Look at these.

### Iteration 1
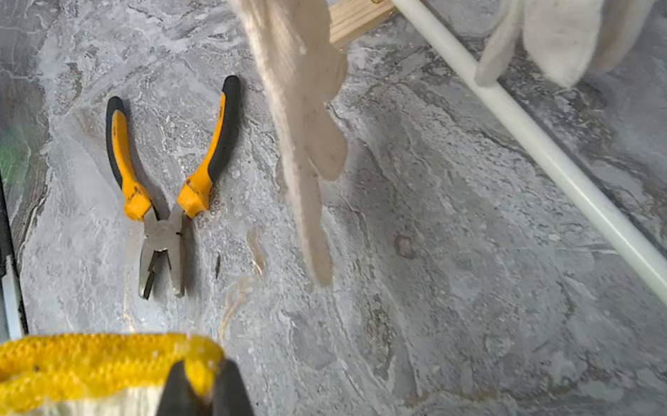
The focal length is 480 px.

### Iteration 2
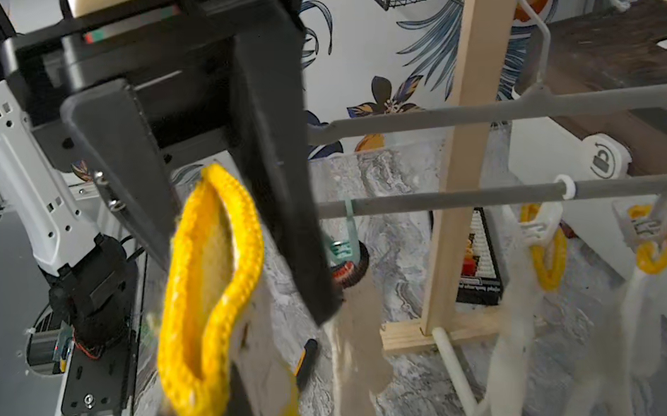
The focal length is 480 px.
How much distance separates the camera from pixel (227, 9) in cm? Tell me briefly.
I'd say 14.7 centimeters.
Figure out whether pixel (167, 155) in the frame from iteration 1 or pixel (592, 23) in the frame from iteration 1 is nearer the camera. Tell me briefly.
Pretty sure it's pixel (592, 23) in the frame from iteration 1.
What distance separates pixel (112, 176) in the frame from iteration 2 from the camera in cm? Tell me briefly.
Maybe 13.2 centimeters.
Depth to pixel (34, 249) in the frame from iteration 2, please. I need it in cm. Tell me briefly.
Looks like 46.0 centimeters.
